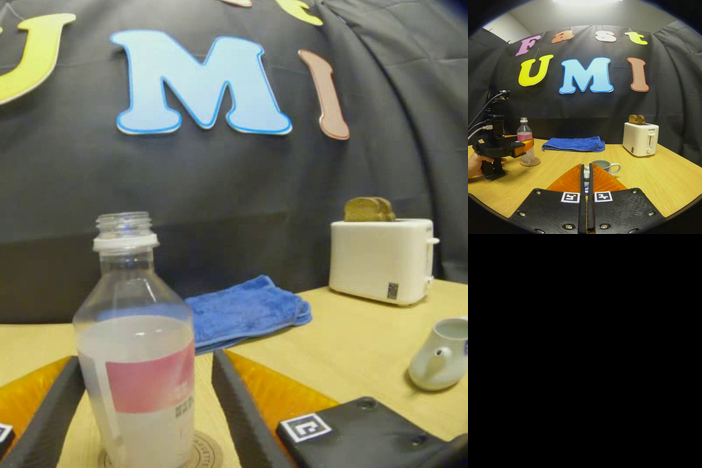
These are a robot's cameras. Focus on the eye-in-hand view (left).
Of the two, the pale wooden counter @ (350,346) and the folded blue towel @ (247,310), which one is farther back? the folded blue towel
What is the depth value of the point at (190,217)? roughly 51.4 cm
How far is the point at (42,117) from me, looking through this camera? roughly 38.4 cm
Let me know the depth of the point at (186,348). roughly 12.6 cm
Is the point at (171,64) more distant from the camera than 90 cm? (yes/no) no
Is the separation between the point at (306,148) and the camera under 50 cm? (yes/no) no
